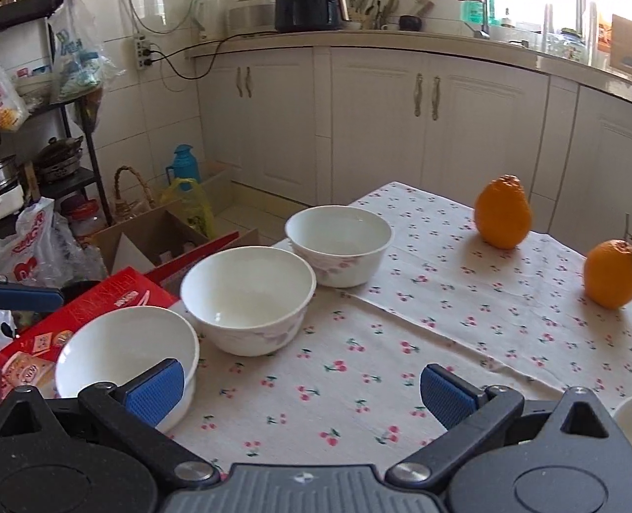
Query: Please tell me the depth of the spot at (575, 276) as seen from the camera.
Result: Around 395 mm
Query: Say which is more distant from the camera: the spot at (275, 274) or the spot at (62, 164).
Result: The spot at (62, 164)
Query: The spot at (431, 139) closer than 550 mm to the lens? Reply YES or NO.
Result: NO
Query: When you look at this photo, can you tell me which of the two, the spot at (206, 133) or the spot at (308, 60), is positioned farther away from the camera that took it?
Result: The spot at (206, 133)
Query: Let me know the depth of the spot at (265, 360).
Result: Around 294 mm
